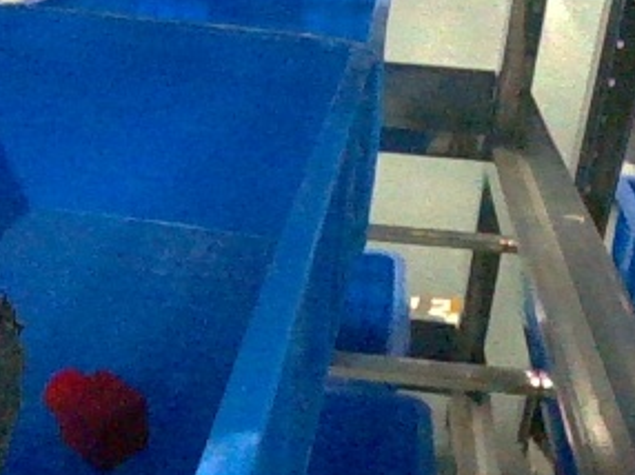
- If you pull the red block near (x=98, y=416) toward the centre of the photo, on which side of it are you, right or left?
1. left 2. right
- 2
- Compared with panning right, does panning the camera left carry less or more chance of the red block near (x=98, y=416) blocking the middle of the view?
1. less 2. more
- 2
